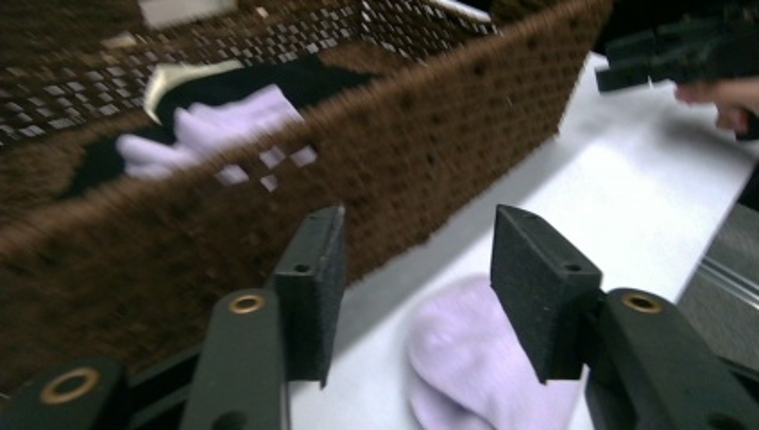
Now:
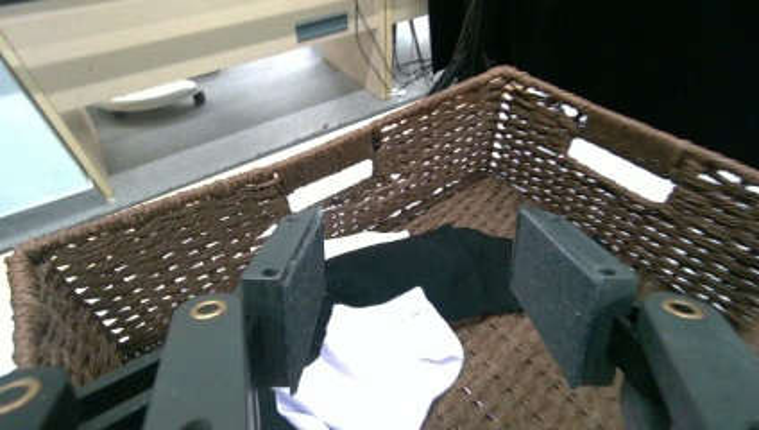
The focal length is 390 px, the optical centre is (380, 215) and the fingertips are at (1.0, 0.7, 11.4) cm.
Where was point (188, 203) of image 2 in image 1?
out of view
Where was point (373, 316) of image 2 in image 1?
[233, 114]
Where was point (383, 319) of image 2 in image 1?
[243, 114]
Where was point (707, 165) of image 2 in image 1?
out of view
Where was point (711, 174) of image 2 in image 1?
out of view
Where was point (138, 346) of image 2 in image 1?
out of view
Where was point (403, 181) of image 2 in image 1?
[268, 17]
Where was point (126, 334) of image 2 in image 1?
out of view
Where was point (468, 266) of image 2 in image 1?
[328, 83]
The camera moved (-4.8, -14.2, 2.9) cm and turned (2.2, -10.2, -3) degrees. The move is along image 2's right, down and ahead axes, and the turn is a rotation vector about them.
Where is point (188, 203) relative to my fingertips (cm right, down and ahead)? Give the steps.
In image 1: out of view, so can't triangulate
Depth ≈ 24.9 cm
Right of the camera = (x - centre x) · depth / focal length = (188 - 380) · 24.9 / 390 = -12.3 cm
Down from the camera = (y - centre y) · depth / focal length = (203 - 215) · 24.9 / 390 = -0.8 cm
From the fingertips = (right, down, depth) - fingertips = (-12.3, -0.8, 24.9) - (1.0, 0.7, 11.4) = (-13.3, -1.5, 13.5) cm
Between the fingers? no
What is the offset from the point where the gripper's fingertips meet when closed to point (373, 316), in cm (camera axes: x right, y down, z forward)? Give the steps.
In image 1: (233, 114)
Lens distortion: small
Without the rotation = (233, 114) rotated by (-2.2, 10.2, 3) degrees = (314, 129)
Disparity in y = 129 - 316 = -187 px
Pixels from centre = 129 - 215 = -86 px
Depth = (focal length · move down - pixels from centre · move ahead) / disparity = (390 · (-14.2) - (-86) · 2.9) / (-187) = (-5538 - (-249.4)) / (-187) = -5288.6 / (-187) = 28.3 cm
Right of the camera = (x - centre x) · depth / focal length = (373 - 380) · 28.3 / 390 = -0.5 cm
Down from the camera = (y - centre y) · depth / focal length = (316 - 215) · 28.3 / 390 = 7.3 cm
From the fingertips = (right, down, depth) - fingertips = (-0.5, 7.3, 28.3) - (1.0, 0.7, 11.4) = (-1.5, 6.6, 16.9) cm
Between the fingers? no
